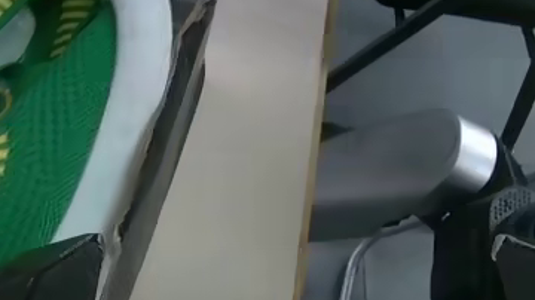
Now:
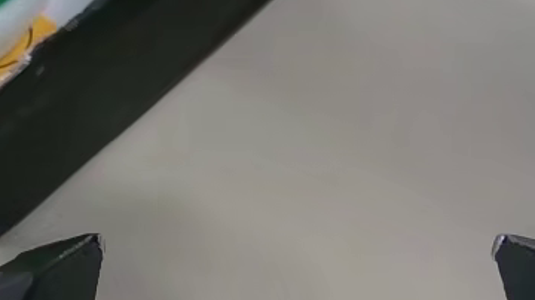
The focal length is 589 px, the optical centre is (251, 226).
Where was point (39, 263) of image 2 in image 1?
on the gripper
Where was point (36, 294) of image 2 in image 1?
on the gripper
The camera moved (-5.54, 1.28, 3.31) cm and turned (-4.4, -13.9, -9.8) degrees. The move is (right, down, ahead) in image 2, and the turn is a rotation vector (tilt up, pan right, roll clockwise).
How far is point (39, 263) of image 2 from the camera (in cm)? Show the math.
In image 1: it moves with the camera, so can't triangulate
Depth by eye: about 8.2 cm
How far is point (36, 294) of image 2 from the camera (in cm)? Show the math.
In image 1: it moves with the camera, so can't triangulate
Depth by eye: about 7.3 cm
